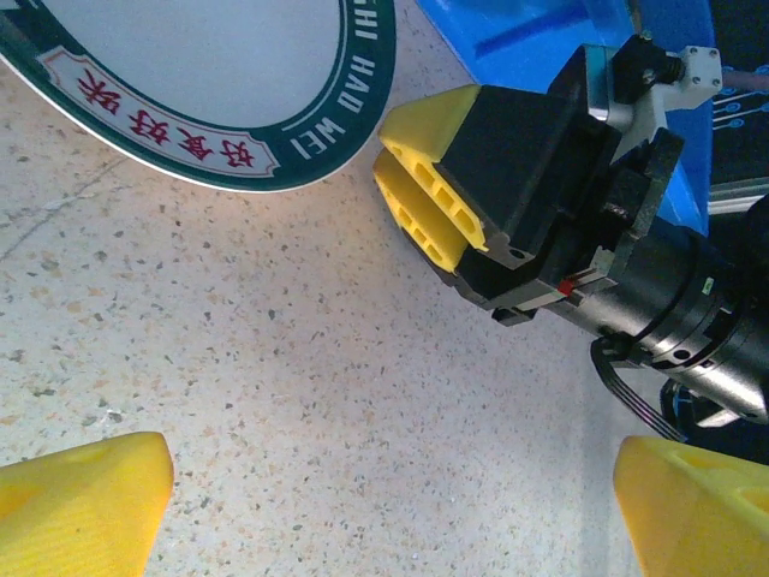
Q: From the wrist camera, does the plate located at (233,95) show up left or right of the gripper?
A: left
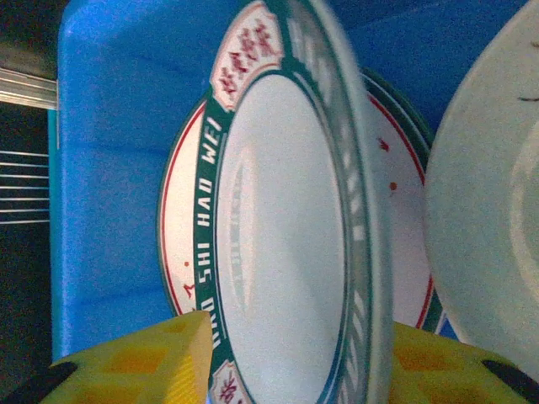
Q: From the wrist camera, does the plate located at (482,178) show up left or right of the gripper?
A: right
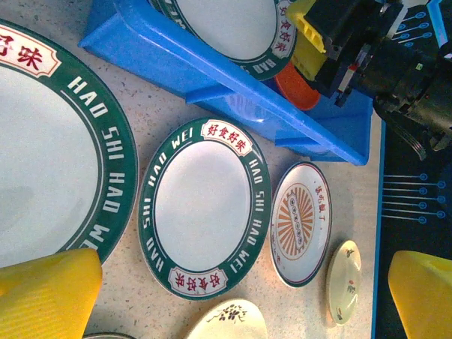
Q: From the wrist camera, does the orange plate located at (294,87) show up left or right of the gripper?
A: right
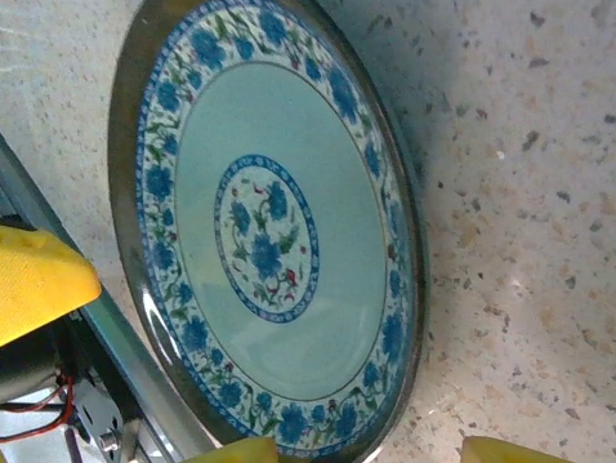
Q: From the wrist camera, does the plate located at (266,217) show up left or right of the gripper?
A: left
